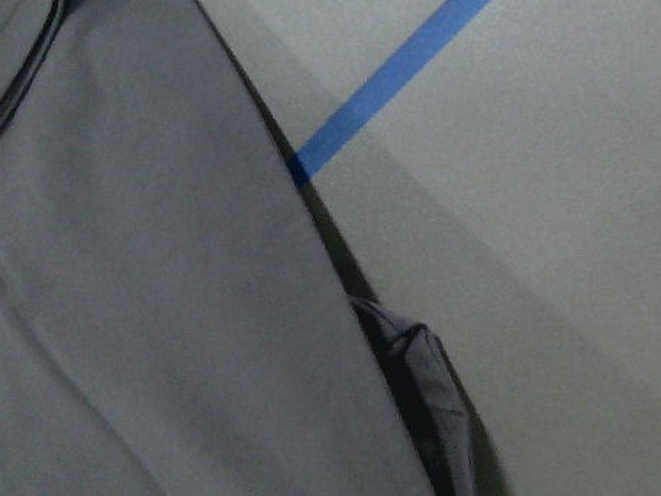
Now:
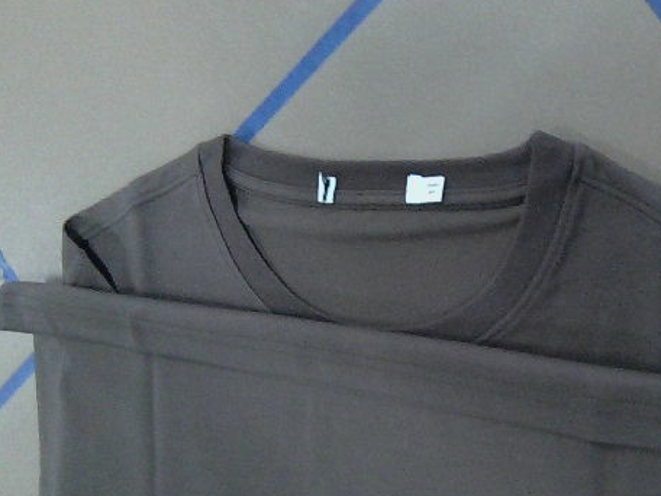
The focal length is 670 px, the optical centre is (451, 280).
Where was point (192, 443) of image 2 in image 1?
out of view
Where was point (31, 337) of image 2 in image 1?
out of view
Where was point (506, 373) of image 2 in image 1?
out of view
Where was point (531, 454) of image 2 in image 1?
out of view
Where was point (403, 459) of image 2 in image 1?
out of view
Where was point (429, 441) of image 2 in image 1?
out of view
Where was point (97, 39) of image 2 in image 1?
out of view
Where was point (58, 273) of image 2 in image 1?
out of view
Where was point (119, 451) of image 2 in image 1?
out of view
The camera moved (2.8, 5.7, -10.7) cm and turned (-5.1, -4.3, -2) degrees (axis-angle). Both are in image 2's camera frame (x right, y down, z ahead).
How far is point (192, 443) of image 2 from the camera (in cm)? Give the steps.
In image 1: out of view, so can't triangulate
Depth by eye ≈ 38.8 cm
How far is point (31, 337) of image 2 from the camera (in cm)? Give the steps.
In image 1: out of view, so can't triangulate
Depth by eye ≈ 42.9 cm
